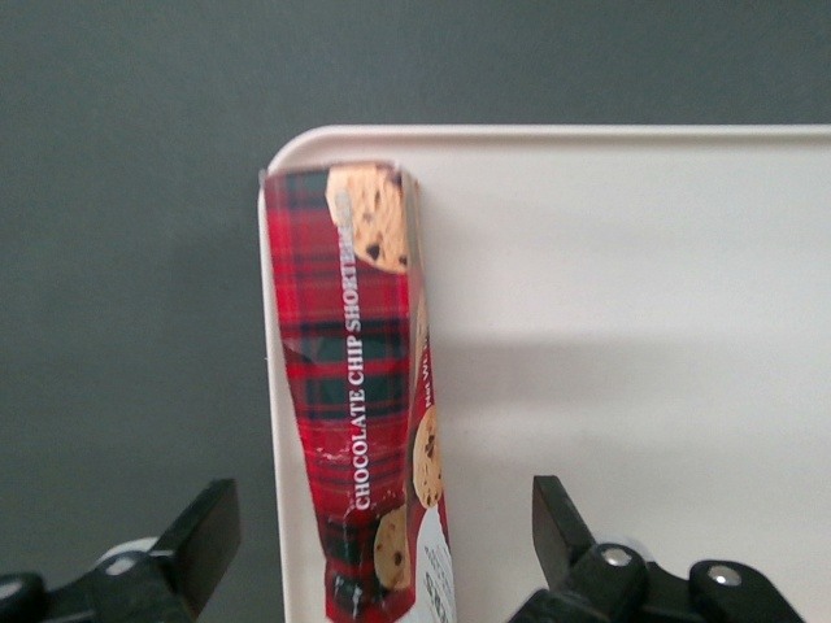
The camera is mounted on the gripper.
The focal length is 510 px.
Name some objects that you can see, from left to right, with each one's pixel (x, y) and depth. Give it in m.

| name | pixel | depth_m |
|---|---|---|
| red plaid cookie box | [344, 242] | 0.127 |
| white plastic tray | [639, 318] | 0.226 |

